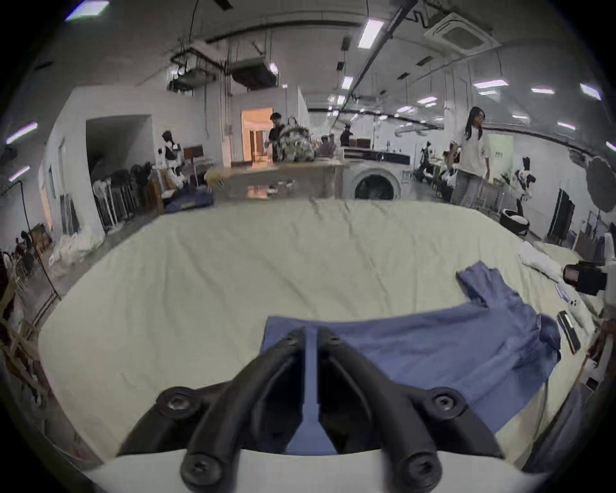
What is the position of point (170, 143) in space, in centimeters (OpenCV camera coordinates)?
(-261.5, -196.6, 244.2)

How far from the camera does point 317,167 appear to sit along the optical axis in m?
1.063

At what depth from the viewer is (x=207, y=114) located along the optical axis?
4.279m

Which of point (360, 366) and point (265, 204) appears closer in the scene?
point (360, 366)

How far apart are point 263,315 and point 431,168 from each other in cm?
754.5

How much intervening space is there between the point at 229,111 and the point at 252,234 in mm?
6670

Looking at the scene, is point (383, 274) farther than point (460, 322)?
Yes

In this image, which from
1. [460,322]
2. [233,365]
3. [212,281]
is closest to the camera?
[233,365]

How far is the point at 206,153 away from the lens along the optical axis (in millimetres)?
4927

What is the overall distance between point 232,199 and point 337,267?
795mm

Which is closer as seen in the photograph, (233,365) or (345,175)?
(233,365)

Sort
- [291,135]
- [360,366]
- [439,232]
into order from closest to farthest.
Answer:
[360,366]
[439,232]
[291,135]

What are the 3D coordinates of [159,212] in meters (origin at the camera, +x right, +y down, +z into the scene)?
(-3.029, -0.702, 2.894)

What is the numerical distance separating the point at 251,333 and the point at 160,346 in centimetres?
17.1

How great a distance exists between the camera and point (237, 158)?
5.693 metres

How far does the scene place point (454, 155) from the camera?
3.028m

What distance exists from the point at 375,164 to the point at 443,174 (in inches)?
169.88

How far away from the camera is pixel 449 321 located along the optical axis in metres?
0.267

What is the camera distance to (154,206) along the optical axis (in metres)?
3.310

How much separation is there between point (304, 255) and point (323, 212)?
0.324m

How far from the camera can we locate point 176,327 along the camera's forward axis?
25.4cm

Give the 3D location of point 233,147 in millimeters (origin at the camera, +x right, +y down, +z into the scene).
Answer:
(-2641, -3487, 5475)

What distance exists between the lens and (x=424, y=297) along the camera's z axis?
332mm
